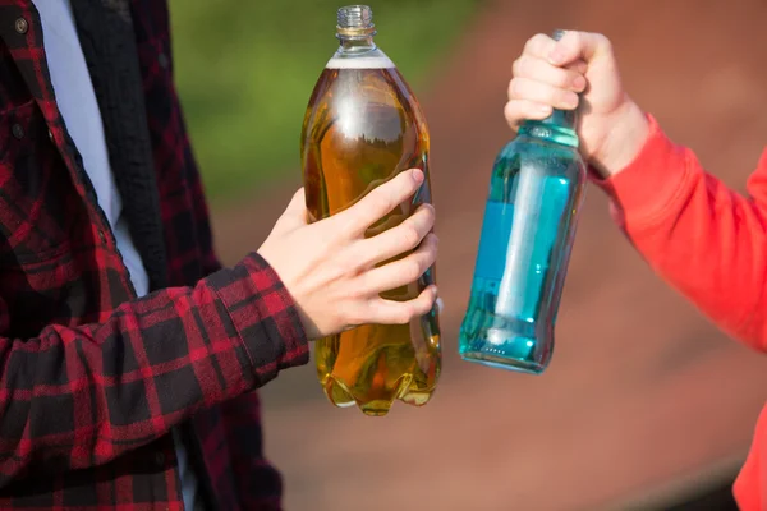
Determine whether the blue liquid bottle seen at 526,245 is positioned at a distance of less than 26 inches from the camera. No.
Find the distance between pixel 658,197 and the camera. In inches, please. 42.5 inches.
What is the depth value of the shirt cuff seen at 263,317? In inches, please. 36.9 inches.
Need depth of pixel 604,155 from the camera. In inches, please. 42.8 inches.
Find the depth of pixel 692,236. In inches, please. 42.6 inches.
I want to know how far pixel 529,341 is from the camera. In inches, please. 41.1 inches.
